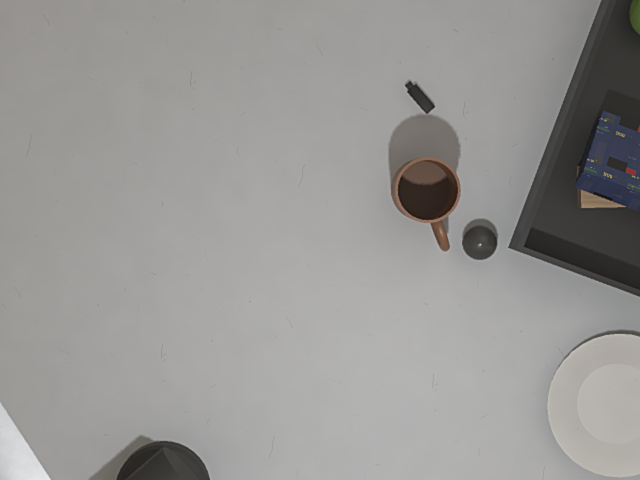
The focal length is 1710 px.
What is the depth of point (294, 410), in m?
1.960
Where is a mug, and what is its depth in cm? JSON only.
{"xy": [427, 193], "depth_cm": 194.7}
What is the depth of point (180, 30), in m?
1.945
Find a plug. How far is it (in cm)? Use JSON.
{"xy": [419, 97], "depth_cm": 193.9}
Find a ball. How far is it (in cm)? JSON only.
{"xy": [479, 242], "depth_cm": 191.3}
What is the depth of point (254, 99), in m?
1.948
